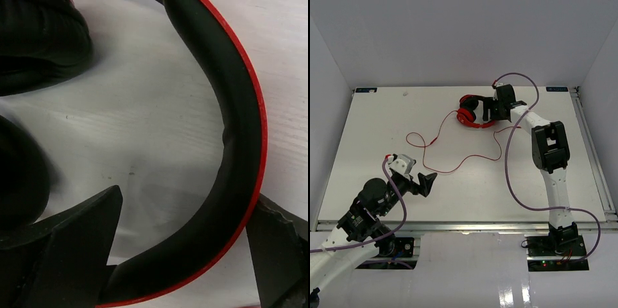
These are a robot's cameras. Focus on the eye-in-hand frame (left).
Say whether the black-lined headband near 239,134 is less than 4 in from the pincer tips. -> Yes.
